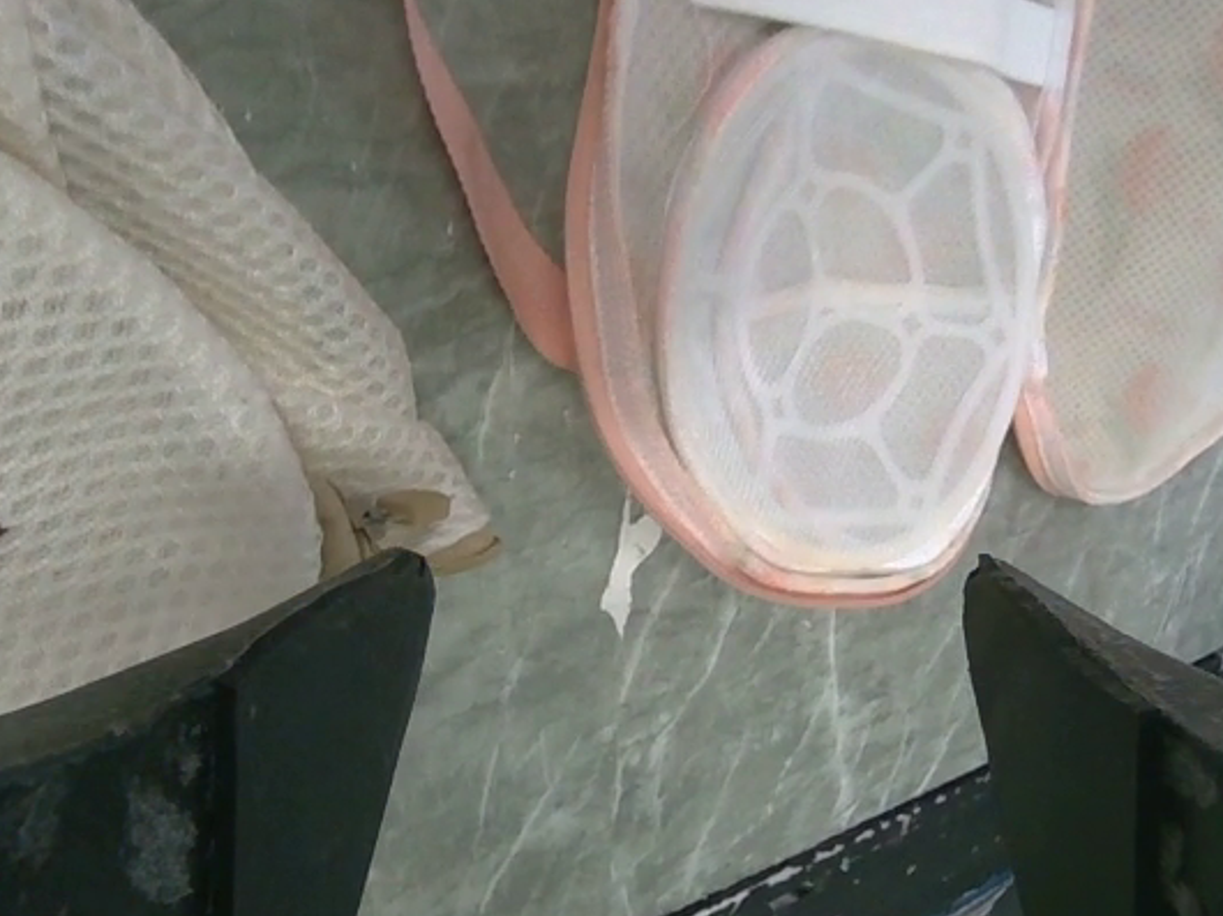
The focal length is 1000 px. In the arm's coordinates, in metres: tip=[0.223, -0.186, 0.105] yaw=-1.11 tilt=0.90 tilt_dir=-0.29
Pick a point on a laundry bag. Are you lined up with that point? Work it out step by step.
Laundry bag: pixel (93, 437)
Going straight down, the gripper lands at: (469, 462)
Gap right in the picture ~ -0.066 m
Gap up in the picture ~ 0.017 m
Picture right, in the arm's axes = (cos(yaw), sin(yaw)) = (cos(-1.11), sin(-1.11)) = (0.445, -0.896)
Picture up, in the arm's axes = (-sin(yaw), cos(yaw)) = (0.896, 0.445)
Move = gap right * picture right + gap up * picture up = -0.066 * (0.445, -0.896) + 0.017 * (0.896, 0.445) = (-0.014, 0.067) m
Target = tip + move = (0.223, -0.186) + (-0.014, 0.067) = (0.209, -0.119) m
Length of the move = sqrt((-0.014)**2 + 0.067**2) = 0.068 m
Lined up (within 0.02 m)? 0.068 >= 0.02, so no
